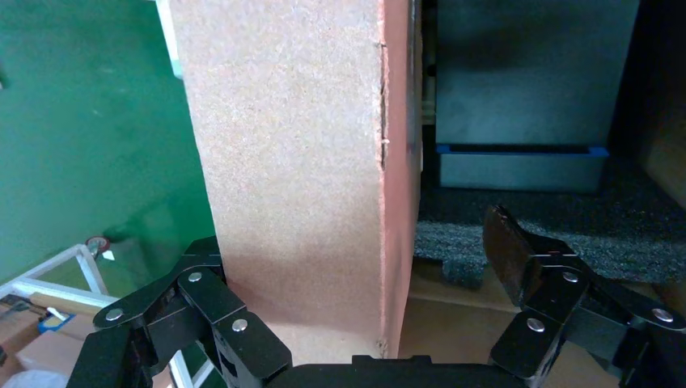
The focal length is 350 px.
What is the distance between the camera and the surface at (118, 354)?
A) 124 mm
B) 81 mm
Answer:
B
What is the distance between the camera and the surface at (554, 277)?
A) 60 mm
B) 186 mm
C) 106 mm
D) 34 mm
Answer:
C
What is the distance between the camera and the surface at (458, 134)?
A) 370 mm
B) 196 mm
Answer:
A
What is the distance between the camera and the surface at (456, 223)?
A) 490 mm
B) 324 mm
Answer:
B
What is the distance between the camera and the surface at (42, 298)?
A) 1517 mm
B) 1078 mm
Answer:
B
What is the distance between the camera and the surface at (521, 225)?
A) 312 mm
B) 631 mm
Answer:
A
